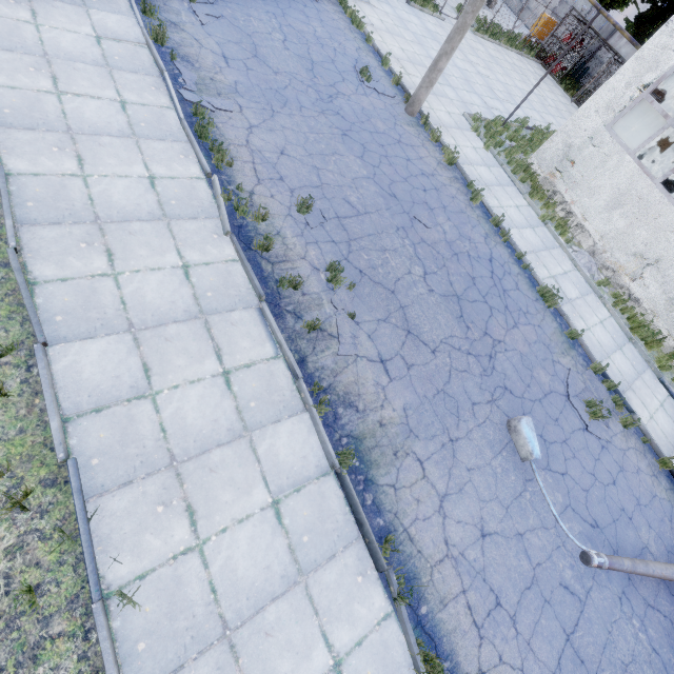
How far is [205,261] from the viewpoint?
5879 mm

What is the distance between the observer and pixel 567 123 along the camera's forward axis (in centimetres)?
1297

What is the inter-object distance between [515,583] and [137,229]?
28.4 ft

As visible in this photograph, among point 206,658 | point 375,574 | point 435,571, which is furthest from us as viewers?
point 435,571

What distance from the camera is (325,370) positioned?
593 centimetres

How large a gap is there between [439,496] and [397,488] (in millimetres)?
853

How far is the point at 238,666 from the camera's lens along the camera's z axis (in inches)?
148

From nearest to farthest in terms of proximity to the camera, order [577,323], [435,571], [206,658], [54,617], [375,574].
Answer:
1. [54,617]
2. [206,658]
3. [375,574]
4. [435,571]
5. [577,323]

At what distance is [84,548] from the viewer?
3561mm

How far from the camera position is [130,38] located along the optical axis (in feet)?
24.8

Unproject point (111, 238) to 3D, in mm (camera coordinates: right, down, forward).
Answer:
(-3579, -1560, 5340)

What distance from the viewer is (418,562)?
201 inches

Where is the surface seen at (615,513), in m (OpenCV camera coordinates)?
(6.14, 3.89, 7.43)

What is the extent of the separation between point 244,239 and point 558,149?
45.3ft

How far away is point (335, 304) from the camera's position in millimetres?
6613

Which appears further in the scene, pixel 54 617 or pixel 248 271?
pixel 248 271

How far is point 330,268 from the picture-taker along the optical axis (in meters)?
6.87

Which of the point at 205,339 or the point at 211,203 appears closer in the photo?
the point at 205,339

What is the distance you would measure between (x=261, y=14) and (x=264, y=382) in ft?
40.5

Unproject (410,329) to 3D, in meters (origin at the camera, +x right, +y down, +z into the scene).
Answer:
(1.58, -0.17, 7.27)

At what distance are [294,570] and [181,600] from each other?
1337 millimetres

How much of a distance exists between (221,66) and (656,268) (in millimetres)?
15255

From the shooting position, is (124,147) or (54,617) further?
(124,147)
